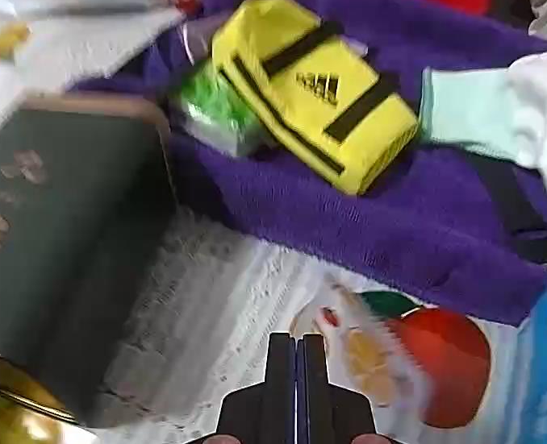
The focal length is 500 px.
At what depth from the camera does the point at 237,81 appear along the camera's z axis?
0.23 meters

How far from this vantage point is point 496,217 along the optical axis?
0.23 m

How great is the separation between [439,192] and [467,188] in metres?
0.02

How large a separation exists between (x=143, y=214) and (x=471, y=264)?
0.13 metres

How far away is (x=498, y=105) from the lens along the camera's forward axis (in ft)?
0.83

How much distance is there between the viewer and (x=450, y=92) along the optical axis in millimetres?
276

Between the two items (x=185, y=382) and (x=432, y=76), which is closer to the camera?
(x=185, y=382)

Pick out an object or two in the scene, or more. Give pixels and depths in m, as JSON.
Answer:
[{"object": "fruit-print packet", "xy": [350, 342], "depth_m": 0.191}]

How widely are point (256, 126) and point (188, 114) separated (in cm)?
3.8

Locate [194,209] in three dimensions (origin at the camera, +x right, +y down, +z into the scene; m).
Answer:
(-0.038, -0.006, 0.233)

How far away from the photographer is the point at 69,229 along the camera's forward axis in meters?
0.16

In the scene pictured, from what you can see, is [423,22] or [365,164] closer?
[365,164]

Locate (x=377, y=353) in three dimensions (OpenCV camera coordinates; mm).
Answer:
(40, 52, 187)

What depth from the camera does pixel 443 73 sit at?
0.29 m

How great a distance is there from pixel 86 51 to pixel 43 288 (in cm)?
26.3

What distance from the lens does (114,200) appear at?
171 mm

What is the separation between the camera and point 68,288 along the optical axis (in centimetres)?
14.9

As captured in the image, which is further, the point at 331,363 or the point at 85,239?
the point at 331,363
